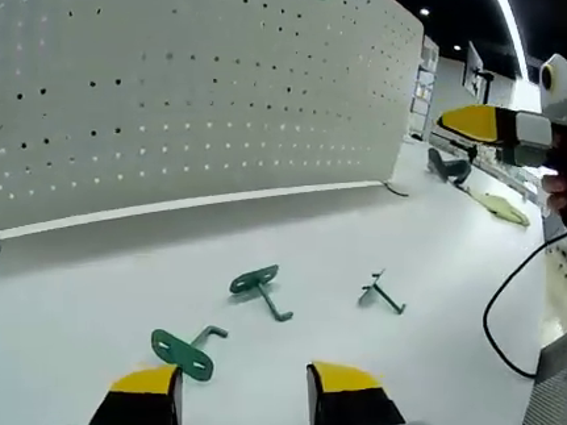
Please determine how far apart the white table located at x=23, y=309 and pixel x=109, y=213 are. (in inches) 6.3 in
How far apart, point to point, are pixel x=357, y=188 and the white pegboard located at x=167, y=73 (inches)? 14.8 in
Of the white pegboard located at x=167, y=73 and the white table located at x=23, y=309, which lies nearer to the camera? the white table
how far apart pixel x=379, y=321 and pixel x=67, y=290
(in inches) 10.4 in
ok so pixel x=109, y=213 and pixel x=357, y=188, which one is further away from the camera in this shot pixel x=357, y=188
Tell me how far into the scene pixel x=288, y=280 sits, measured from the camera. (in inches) 9.6 in
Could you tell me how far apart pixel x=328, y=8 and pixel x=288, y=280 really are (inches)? 13.9 in
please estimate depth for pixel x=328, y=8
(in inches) 12.0 in
